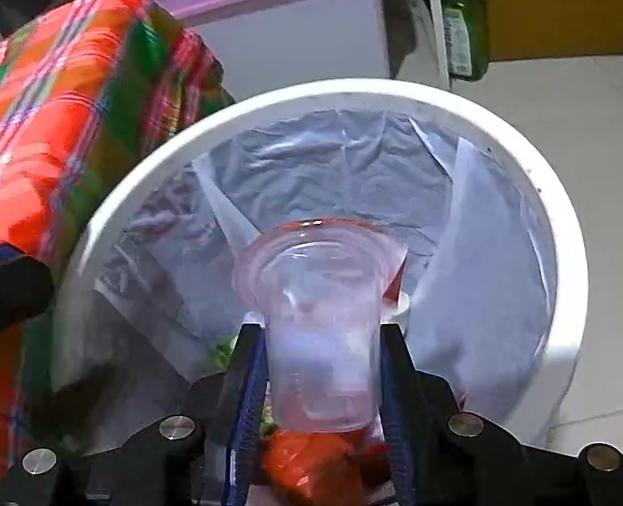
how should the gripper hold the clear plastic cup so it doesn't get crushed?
gently, with light pressure
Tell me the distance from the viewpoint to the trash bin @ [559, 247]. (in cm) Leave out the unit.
15.6
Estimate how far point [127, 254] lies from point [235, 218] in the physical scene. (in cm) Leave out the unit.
8.0
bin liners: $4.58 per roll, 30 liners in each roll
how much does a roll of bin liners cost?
$4.58
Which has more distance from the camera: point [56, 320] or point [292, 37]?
point [292, 37]
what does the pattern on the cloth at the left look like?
it's a bright plaid with orange, red and green checks.
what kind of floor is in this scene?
light-coloured tile
